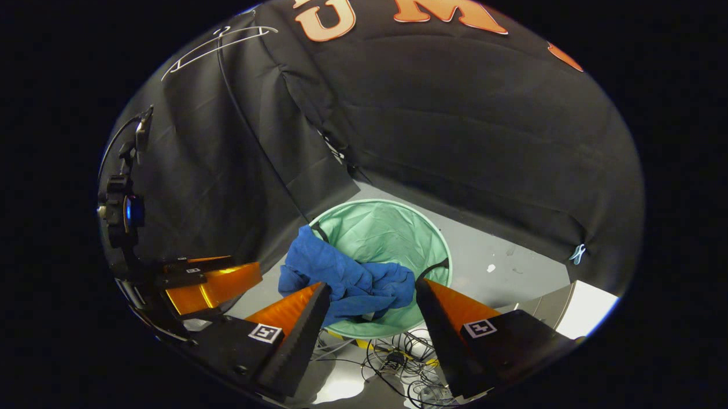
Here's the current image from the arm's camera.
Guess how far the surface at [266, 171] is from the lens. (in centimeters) That's 81.3 centimeters.
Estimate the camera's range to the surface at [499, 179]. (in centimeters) The surface at [499, 179] sits about 51.8 centimeters away.
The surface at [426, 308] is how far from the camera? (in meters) The depth is 0.117 meters.
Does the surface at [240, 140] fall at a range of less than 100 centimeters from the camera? yes
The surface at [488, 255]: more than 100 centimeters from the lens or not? no
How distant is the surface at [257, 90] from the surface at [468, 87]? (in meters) Somewhere around 0.876 meters.
